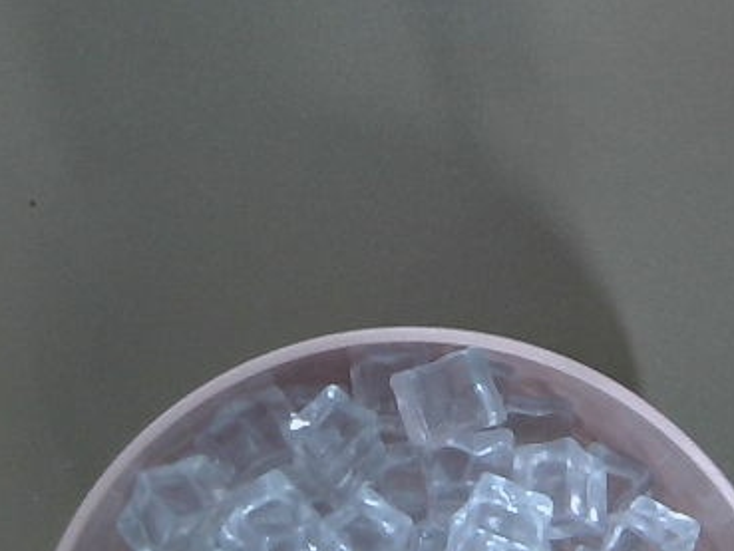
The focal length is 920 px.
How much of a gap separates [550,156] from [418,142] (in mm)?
47

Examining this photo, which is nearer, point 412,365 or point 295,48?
point 412,365

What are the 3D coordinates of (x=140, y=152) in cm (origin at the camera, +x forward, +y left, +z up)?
(33.2, 8.1, 4.4)

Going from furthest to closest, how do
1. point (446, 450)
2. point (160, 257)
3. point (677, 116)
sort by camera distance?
1. point (160, 257)
2. point (677, 116)
3. point (446, 450)

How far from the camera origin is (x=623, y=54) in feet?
1.03

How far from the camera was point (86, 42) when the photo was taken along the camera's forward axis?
0.33 metres

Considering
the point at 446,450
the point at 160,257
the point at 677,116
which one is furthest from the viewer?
the point at 160,257

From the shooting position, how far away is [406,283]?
0.33m

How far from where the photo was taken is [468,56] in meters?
0.32

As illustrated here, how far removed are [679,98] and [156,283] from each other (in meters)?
0.20

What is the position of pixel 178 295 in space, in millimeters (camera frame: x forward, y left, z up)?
(336, 67, -7)

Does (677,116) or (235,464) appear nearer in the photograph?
(235,464)

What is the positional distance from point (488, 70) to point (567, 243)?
0.221 ft

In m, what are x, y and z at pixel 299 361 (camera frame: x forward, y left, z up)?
(0.262, 0.019, -0.024)

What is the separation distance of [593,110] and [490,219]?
0.05m

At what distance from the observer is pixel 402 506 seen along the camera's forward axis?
27.2 cm

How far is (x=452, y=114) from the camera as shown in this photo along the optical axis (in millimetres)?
321

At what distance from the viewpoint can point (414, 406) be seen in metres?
0.27

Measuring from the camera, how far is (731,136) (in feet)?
1.03

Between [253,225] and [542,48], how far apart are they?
0.12 metres

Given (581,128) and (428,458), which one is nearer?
(428,458)

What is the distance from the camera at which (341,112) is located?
0.32 meters

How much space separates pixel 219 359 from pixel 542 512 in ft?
0.43
